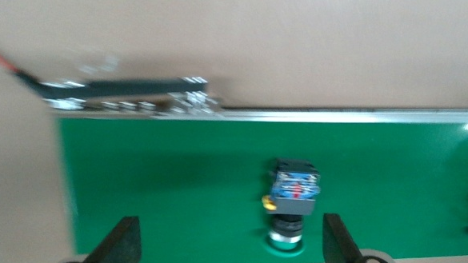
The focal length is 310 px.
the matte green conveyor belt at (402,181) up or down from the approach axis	Down.
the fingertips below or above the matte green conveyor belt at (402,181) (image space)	Below.
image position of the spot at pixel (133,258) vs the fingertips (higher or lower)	Lower.
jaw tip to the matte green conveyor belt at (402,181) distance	7.8 inches.
